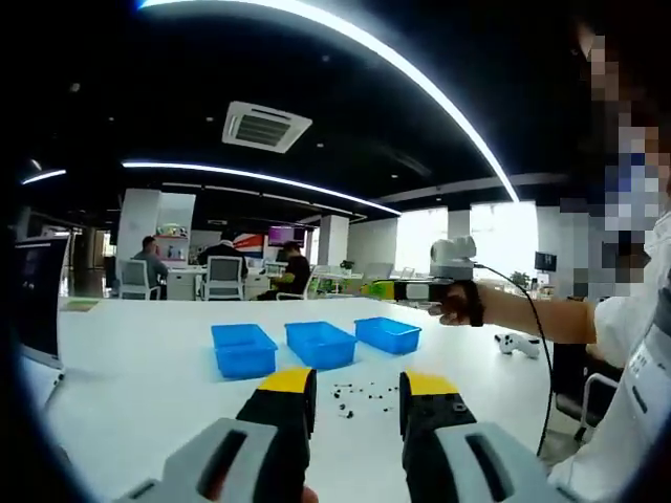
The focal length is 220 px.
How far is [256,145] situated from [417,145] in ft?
6.916

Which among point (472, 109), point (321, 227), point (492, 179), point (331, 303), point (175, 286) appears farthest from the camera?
point (321, 227)

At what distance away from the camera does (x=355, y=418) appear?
0.263 meters

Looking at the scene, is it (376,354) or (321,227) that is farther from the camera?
(321,227)

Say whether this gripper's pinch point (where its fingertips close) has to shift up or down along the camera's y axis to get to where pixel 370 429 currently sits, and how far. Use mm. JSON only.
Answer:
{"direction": "down", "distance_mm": 162}

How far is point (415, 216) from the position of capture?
472.1cm

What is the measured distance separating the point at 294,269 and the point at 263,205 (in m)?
3.174

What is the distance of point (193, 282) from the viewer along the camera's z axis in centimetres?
241.7

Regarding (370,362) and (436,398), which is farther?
(370,362)

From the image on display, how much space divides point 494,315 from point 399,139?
2833mm

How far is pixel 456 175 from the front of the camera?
3251 millimetres

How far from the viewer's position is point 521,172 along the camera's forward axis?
8.443 ft

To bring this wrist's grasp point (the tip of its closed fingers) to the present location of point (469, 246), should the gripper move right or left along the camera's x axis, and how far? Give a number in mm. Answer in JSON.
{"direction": "right", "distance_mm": 180}

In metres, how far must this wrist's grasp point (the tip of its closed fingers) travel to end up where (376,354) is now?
0.431

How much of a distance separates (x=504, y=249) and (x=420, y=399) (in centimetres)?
431.5

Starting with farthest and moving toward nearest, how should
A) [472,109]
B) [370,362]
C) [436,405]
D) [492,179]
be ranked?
[492,179] > [472,109] > [370,362] > [436,405]

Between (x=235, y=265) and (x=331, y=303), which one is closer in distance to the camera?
(x=331, y=303)

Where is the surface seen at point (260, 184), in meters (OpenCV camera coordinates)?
(-1.874, -1.731, 4.028)

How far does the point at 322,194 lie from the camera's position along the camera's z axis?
4.525 m

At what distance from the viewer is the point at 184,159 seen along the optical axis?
2.439 meters

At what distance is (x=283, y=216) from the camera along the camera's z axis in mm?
4950

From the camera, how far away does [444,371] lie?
41.8 centimetres

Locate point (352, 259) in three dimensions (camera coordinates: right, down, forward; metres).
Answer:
(0.015, -0.248, 5.421)

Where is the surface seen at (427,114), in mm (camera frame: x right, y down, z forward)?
(827, -1708, 1907)

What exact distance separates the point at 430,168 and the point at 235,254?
3.124 m

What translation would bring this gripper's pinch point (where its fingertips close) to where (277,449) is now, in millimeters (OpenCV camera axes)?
(-21, 6, -75)

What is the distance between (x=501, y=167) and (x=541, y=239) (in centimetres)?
164.0
